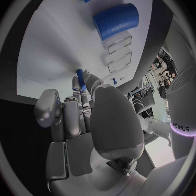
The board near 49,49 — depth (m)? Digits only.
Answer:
0.065
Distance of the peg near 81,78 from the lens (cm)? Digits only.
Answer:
12.1
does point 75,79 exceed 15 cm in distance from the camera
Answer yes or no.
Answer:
No.
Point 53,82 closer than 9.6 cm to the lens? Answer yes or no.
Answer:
No.
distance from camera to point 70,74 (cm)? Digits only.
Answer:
13.9
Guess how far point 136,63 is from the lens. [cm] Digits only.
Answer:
19.3
